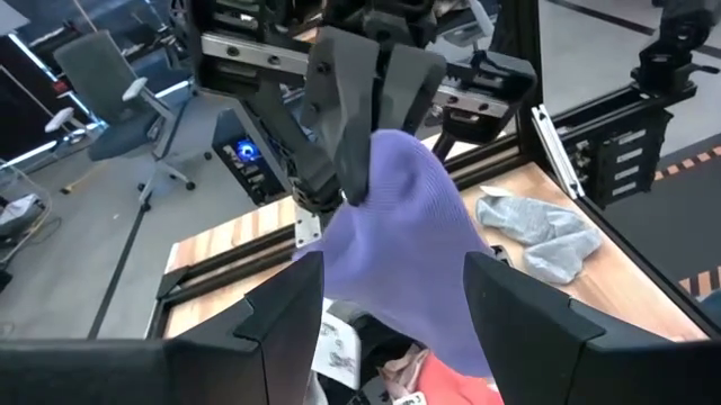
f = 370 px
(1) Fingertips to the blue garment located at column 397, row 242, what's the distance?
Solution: roughly 4 cm
